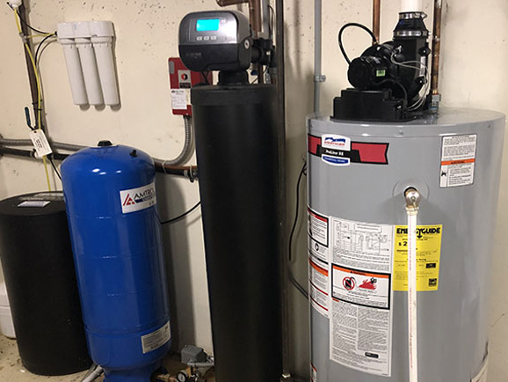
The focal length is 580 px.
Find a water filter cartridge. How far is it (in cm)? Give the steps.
Location: (105, 59)
Endpoints: (99, 21), (112, 105)
Size in pixels = sqrt((112 - 99)^2 + (105 - 21)^2) = 85 px
True size ≈ 29.8 cm
Distance from the camera = focal length * true size / size in pixels = 580 * 29.8 / 85 = 203.3 cm
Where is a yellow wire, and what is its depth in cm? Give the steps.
Location: (37, 89)
Endpoints: (16, 10), (49, 189)
Size in pixels = sqrt((49 - 16)^2 + (189 - 10)^2) = 182 px
True size ≈ 69.9 cm
Distance from the camera = focal length * true size / size in pixels = 580 * 69.9 / 182 = 222.8 cm
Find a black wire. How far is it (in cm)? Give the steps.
Location: (292, 236)
Endpoints: (299, 292), (304, 162)
Size in pixels = sqrt((304 - 299)^2 + (292 - 162)^2) = 130 px
True size ≈ 43.6 cm
Distance from the camera = focal length * true size / size in pixels = 580 * 43.6 / 130 = 194.5 cm
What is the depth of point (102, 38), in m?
2.031
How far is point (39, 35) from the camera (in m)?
2.203
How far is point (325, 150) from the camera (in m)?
1.356
